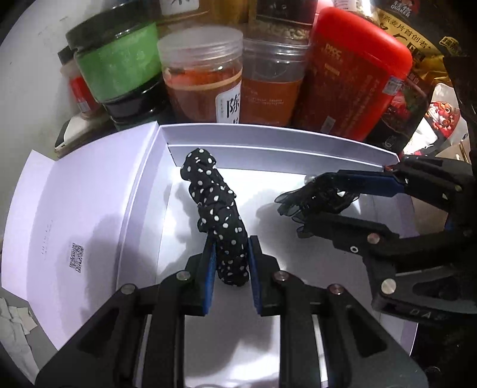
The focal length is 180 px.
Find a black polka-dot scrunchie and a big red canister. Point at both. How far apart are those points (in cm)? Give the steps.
Black polka-dot scrunchie: at (214, 198), depth: about 11.0 cm
Big red canister: at (358, 67), depth: about 9.3 cm
Gap in the image plane: about 14.9 cm
Depth gap = 11.0 - 9.3 = 1.7 cm
Distance = sqrt(gap in the image plane^2 + depth gap^2) = sqrt(14.9^2 + 1.7^2) = 15.0 cm
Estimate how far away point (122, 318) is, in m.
0.05
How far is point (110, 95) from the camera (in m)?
0.10
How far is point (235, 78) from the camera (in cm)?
11.2
